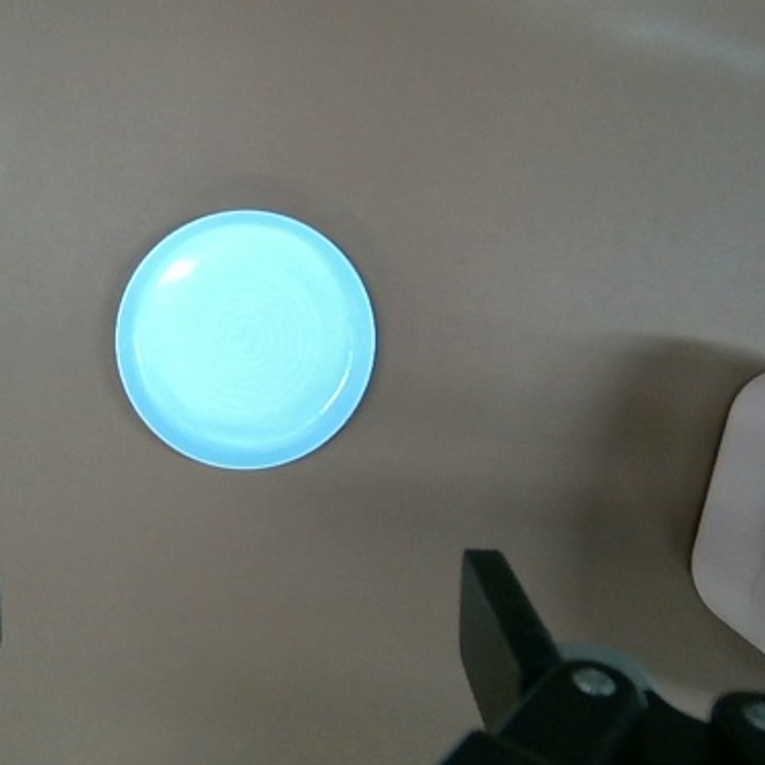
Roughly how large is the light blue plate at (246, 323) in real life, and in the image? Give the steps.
Actual size: about 18.5 cm
Edges: (116, 339), (374, 339)
Apparent size = 374 - 116 = 258 px
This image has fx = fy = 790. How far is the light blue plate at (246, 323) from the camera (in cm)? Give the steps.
Distance from the camera = focal length * actual size / apparent size = 790 * 18.5 / 258 = 56.6 cm
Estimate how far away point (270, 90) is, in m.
0.585
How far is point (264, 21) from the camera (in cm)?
58.5
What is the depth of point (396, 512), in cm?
58.7
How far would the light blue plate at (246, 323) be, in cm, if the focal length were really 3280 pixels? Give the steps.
Distance from the camera = focal length * actual size / apparent size = 3280 * 18.5 / 258 = 235.2 cm
